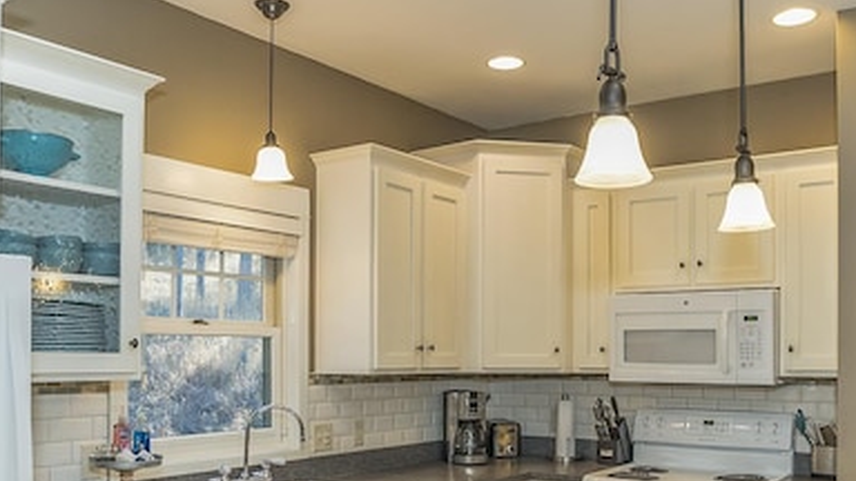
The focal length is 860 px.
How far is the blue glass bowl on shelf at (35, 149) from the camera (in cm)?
242.6
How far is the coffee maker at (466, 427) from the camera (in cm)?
425.4
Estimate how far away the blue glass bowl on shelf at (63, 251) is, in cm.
250.4
